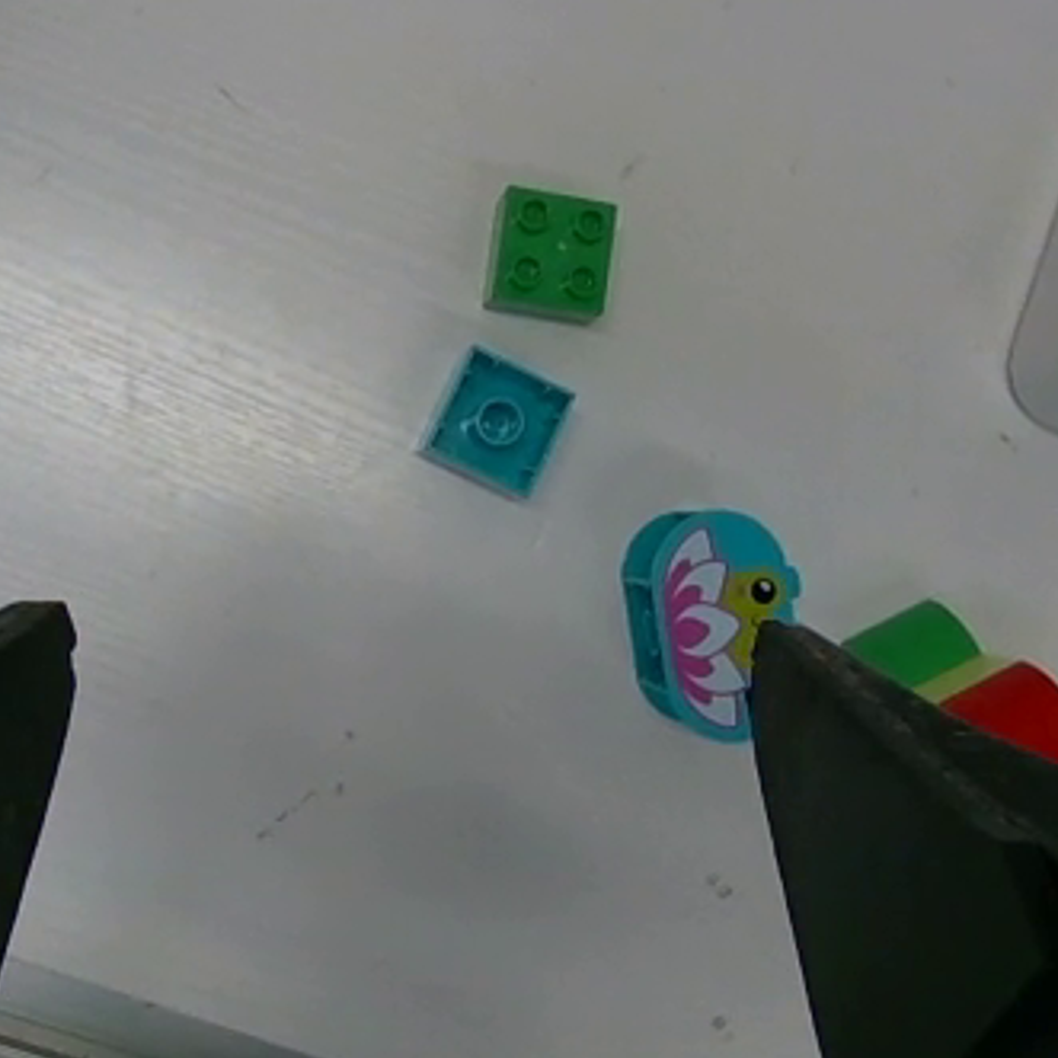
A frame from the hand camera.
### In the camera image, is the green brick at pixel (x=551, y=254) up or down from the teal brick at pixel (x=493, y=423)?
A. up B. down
A

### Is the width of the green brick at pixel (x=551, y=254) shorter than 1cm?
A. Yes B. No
B

